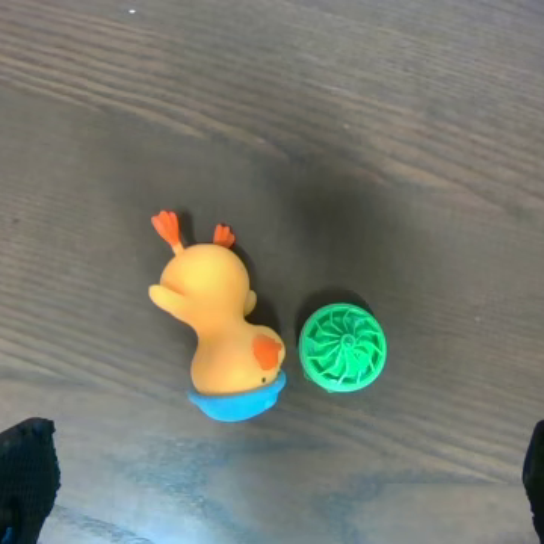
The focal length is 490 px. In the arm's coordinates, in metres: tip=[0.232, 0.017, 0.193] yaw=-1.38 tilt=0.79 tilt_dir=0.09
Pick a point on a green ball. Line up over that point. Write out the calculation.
Green ball: at (343, 345)
Where the gripper would land: (245, 442)
Error right in the picture: about 0.053 m
Error up in the picture: about 0.054 m
Picture right, in the arm's axes = (cos(yaw), sin(yaw)) = (cos(-1.38), sin(-1.38)) = (0.190, -0.982)
Picture up, in the arm's axes = (-sin(yaw), cos(yaw)) = (0.982, 0.190)
Move = error right * picture right + error up * picture up = 0.053 * (0.190, -0.982) + 0.054 * (0.982, 0.190) = (0.063, -0.042) m
Goal = tip + move = (0.232, 0.017) + (0.063, -0.042) = (0.295, -0.025) m
Length of the move = sqrt(0.063^2 + (-0.042)^2) = 0.076 m
Lined up already (within 0.02 m)? 0.076 >= 0.02, so no
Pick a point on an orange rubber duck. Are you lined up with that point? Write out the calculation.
Orange rubber duck: at (201, 293)
Where the gripper would land: (245, 442)
Error right in the picture: about -0.028 m
Error up in the picture: about 0.077 m
Picture right, in the arm's axes = (cos(yaw), sin(yaw)) = (cos(-1.38), sin(-1.38)) = (0.190, -0.982)
Picture up, in the arm's axes = (-sin(yaw), cos(yaw)) = (0.982, 0.190)
Move = error right * picture right + error up * picture up = -0.028 * (0.190, -0.982) + 0.077 * (0.982, 0.190) = (0.070, 0.042) m
Goal = tip + move = (0.232, 0.017) + (0.070, 0.042) = (0.302, 0.059) m
Length of the move = sqrt(0.070^2 + 0.042^2) = 0.082 m
Lined up (within 0.02 m)? 0.082 >= 0.02, so no
